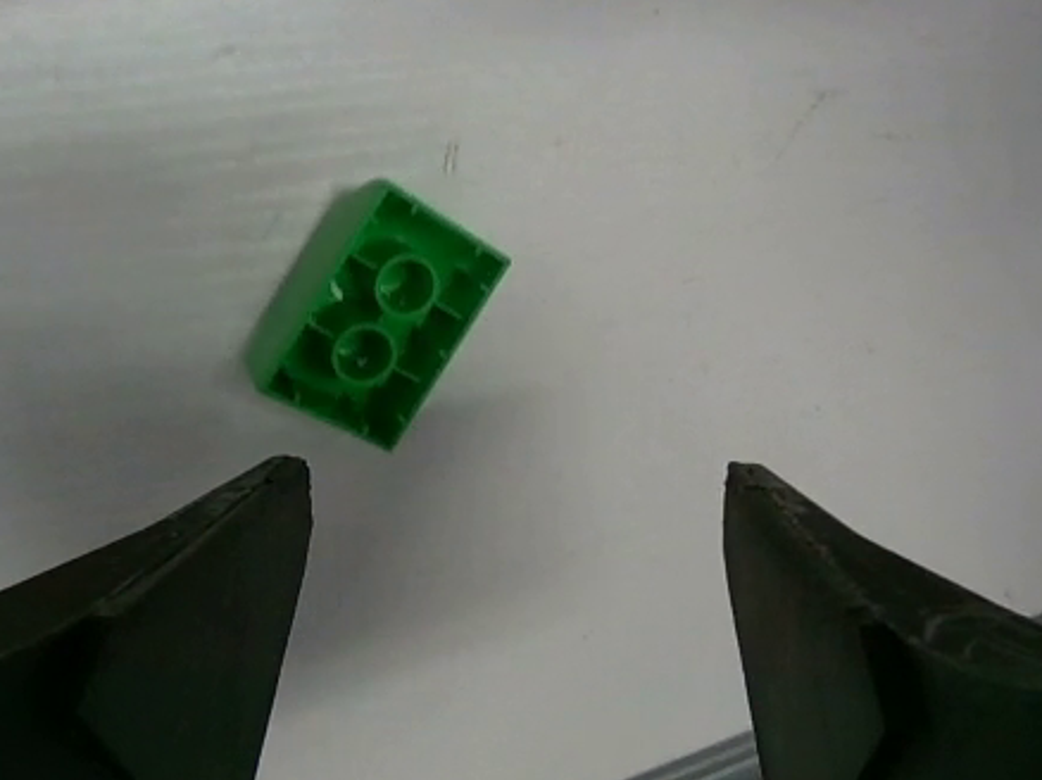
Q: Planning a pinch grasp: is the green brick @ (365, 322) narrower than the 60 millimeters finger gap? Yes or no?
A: Yes
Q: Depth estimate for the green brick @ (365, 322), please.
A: 18.6 centimeters
